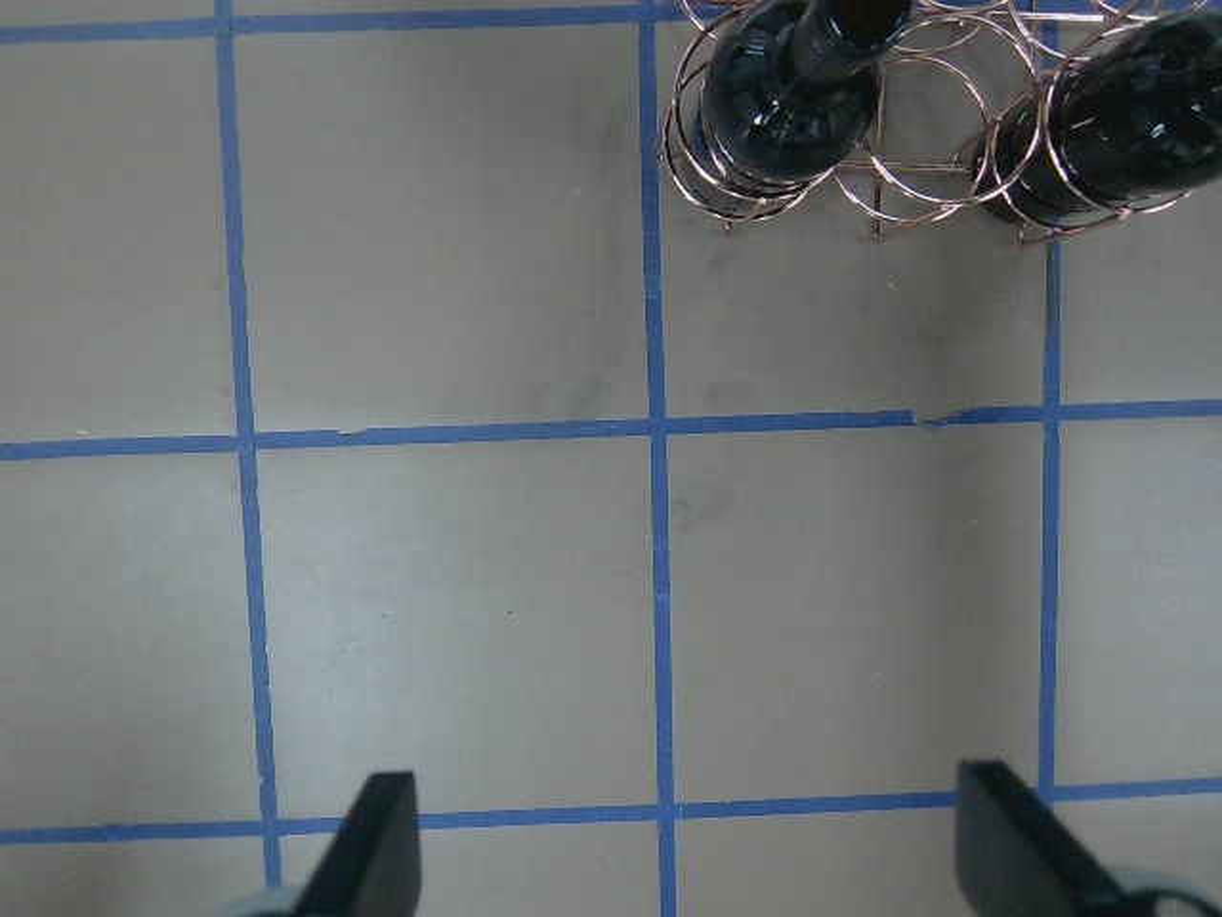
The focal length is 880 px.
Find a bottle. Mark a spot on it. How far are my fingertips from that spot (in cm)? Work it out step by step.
Where the fingertips would meet: pixel (682, 784), depth ≈ 16.0 cm
Bottle: pixel (791, 81), depth ≈ 32.9 cm
Forward = object depth − fingertip depth = 32.9 − 16.0 = 16.9 cm
Right of the fingertips ≈ 5.2 cm
Down from the fingertips ≈ -19.9 cm
Total distance = √(forward² + right² + down²) = √(16.9² + 5.2² + (-19.9)²) = 26.6 cm
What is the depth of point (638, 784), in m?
0.547
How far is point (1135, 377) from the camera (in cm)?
53.2
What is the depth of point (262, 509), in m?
0.527
